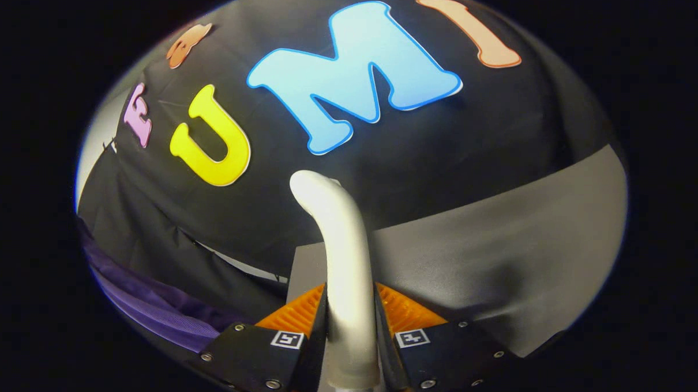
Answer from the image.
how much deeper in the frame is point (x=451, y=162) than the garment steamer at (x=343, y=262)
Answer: 24.6 centimeters.
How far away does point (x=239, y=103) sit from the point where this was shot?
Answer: 33.2 centimeters.
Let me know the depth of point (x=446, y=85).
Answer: 26.3 centimeters.
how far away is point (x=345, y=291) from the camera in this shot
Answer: 11.4 centimeters.
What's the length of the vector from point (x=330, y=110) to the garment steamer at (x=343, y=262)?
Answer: 33.1 centimeters.
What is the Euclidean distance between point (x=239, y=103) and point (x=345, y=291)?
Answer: 46.4 centimeters.
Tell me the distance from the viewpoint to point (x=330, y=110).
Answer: 34.1 centimeters.
